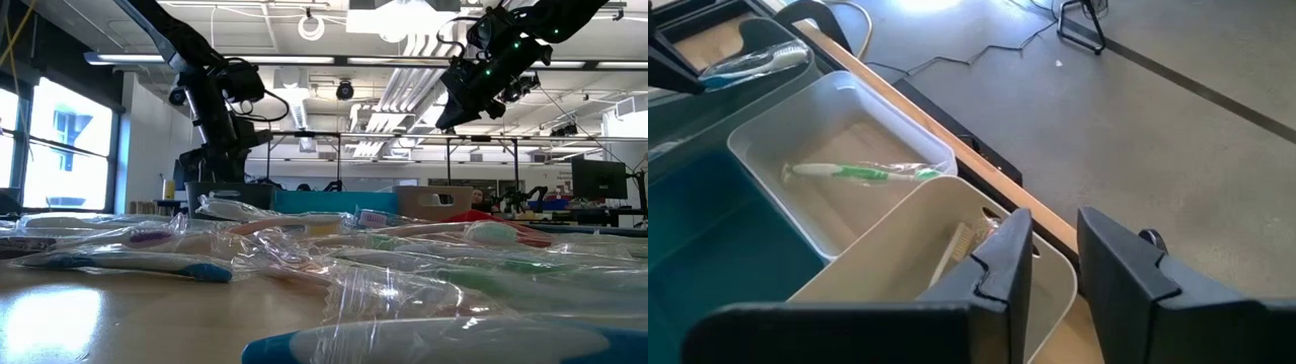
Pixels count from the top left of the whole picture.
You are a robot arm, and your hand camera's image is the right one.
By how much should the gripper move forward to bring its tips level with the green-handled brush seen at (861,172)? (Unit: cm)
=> About 23.2 centimetres.
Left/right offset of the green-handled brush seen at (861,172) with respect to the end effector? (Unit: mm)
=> Probably 167 millimetres to the left.
